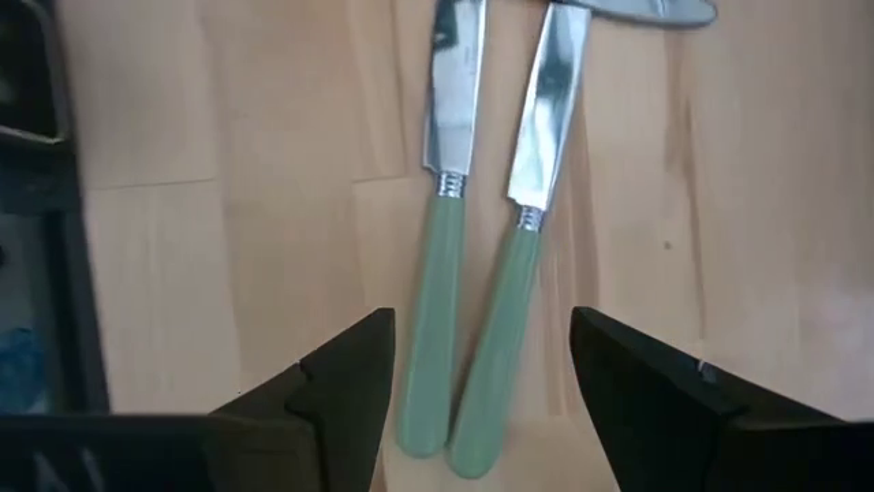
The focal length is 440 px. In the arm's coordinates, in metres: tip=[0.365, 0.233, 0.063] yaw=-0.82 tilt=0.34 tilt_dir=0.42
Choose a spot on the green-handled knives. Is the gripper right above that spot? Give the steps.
Green-handled knives: at (497, 342)
Where the gripper would land: (454, 293)
Error right in the image ~ 0.015 m
Error up in the image ~ -0.017 m
Image right, in the arm's axes = (cos(yaw), sin(yaw)) = (cos(-0.82), sin(-0.82)) = (0.682, -0.731)
Image up, in the arm's axes = (-sin(yaw), cos(yaw)) = (0.731, 0.682)
Move = error right * image right + error up * image up = 0.015 * (0.682, -0.731) + (-0.017) * (0.731, 0.682) = (-0.002, -0.023) m
Goal = tip + move = (0.365, 0.233) + (-0.002, -0.023) = (0.363, 0.210) m
Length of the move = sqrt((-0.002)**2 + (-0.023)**2) = 0.023 m
Lined up (within 0.02 m)? 0.023 >= 0.02, so no
